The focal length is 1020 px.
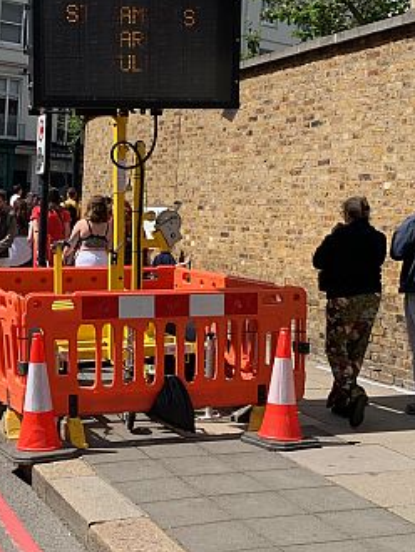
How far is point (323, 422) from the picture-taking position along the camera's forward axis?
8.41m

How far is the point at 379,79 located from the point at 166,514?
6.26m

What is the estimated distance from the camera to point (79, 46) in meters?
7.43

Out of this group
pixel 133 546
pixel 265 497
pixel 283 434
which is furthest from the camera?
pixel 283 434

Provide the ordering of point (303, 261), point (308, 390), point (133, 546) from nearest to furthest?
point (133, 546)
point (308, 390)
point (303, 261)

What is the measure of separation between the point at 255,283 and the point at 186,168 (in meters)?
6.44

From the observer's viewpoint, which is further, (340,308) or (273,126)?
(273,126)

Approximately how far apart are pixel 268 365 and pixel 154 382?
39.0 inches

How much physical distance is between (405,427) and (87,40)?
390 cm

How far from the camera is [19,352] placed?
725 cm

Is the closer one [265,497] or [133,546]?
[133,546]

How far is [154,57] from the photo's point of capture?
301 inches

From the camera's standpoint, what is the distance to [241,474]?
6566 millimetres

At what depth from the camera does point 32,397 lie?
22.7 ft

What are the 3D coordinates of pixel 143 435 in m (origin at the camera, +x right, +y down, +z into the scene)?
(-0.49, 1.20, 7.66)

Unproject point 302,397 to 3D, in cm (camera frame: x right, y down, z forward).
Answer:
(77, 100, 855)

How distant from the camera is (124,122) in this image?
8148 mm

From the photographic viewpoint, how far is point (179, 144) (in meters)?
15.3

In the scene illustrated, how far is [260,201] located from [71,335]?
6170 mm

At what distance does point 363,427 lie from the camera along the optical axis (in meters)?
8.22

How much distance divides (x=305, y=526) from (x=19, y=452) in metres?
2.22

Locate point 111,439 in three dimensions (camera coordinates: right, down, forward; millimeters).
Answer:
(-714, 1211, 7529)
